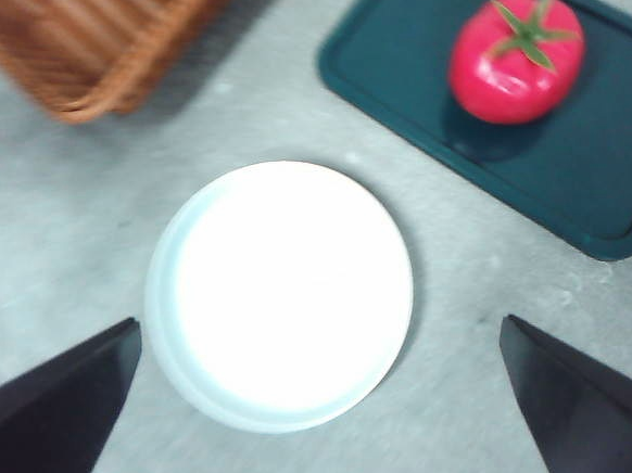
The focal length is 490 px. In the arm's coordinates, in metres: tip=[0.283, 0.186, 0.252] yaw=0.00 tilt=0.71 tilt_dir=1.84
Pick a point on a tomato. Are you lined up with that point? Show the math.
Tomato: at (517, 59)
Where the gripper would land if lowered vertically: (388, 356)
Gap right in the image ~ 0.085 m
Gap up in the image ~ 0.169 m
Image right, in the arm's axes = (cos(yaw), sin(yaw)) = (cos(0.00), sin(0.00)) = (1.000, 0.000)
Image up, in the arm's axes = (-sin(yaw), cos(yaw)) = (0.000, 1.000)
Move = gap right * image right + gap up * image up = 0.085 * (1.000, 0.000) + 0.169 * (0.000, 1.000) = (0.085, 0.169) m
Goal = tip + move = (0.283, 0.186) + (0.085, 0.169) = (0.368, 0.355) m
Length of the move = sqrt(0.085**2 + 0.169**2) = 0.189 m
Lined up (within 0.02 m)? 0.189 >= 0.02, so no
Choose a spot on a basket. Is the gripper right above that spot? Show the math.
Basket: at (85, 32)
Where the gripper would land if lowered vertically: (388, 356)
Gap right in the image ~ -0.253 m
Gap up in the image ~ 0.269 m
Image right, in the arm's axes = (cos(yaw), sin(yaw)) = (cos(0.00), sin(0.00)) = (1.000, 0.000)
Image up, in the arm's axes = (-sin(yaw), cos(yaw)) = (0.000, 1.000)
Move = gap right * image right + gap up * image up = -0.253 * (1.000, 0.000) + 0.269 * (0.000, 1.000) = (-0.253, 0.269) m
Goal = tip + move = (0.283, 0.186) + (-0.253, 0.269) = (0.030, 0.455) m
Length of the move = sqrt((-0.253)**2 + 0.269**2) = 0.369 m
Lined up (within 0.02 m)? 0.369 >= 0.02, so no
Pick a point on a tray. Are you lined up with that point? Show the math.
Tray: at (605, 163)
Where the gripper would land if lowered vertically: (388, 356)
Gap right in the image ~ 0.149 m
Gap up in the image ~ 0.127 m
Image right, in the arm's axes = (cos(yaw), sin(yaw)) = (cos(0.00), sin(0.00)) = (1.000, 0.000)
Image up, in the arm's axes = (-sin(yaw), cos(yaw)) = (0.000, 1.000)
Move = gap right * image right + gap up * image up = 0.149 * (1.000, 0.000) + 0.127 * (0.000, 1.000) = (0.149, 0.127) m
Goal = tip + move = (0.283, 0.186) + (0.149, 0.127) = (0.432, 0.313) m
Length of the move = sqrt(0.149**2 + 0.127**2) = 0.196 m
Lined up (within 0.02 m)? 0.196 >= 0.02, so no
